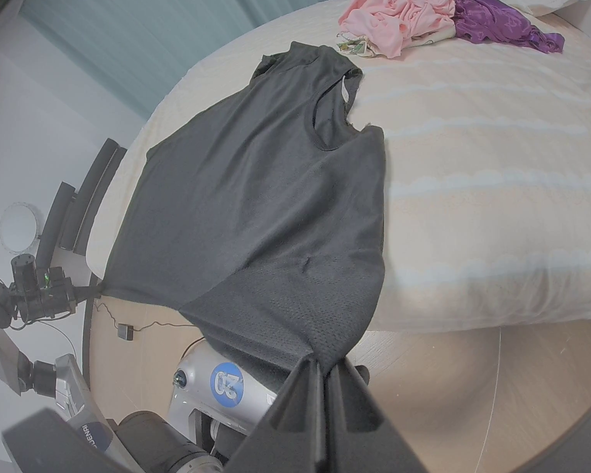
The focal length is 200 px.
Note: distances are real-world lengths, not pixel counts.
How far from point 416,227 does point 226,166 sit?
0.250m

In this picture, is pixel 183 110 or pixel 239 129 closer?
pixel 239 129

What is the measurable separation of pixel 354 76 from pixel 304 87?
80 millimetres

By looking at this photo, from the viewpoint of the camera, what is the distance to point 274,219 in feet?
0.628

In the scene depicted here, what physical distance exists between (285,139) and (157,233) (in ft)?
0.861

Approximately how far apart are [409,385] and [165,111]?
139.0cm

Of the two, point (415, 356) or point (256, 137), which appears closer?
point (256, 137)

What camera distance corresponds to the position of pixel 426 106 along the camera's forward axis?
0.579 feet

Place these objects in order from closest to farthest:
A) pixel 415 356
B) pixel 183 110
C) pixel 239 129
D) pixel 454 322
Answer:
pixel 454 322
pixel 239 129
pixel 415 356
pixel 183 110

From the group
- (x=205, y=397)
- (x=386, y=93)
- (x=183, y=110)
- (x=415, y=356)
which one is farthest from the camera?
(x=183, y=110)

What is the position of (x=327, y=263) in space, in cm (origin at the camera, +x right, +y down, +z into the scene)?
(2.5, 2.1, 15.4)

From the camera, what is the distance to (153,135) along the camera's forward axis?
0.656 meters

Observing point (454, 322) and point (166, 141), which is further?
point (166, 141)

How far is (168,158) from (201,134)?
108mm

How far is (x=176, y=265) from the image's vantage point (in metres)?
0.261

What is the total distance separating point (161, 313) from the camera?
929mm

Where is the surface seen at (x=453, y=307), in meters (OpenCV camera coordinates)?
(0.130, 0.057, 0.128)

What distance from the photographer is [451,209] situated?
0.132 metres

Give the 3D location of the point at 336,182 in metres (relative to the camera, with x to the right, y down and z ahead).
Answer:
(0.036, -0.049, 0.175)

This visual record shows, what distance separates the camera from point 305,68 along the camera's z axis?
0.986ft

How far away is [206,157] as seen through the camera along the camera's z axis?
0.313m

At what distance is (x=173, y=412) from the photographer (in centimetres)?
38.3

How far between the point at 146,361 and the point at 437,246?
1.418 m
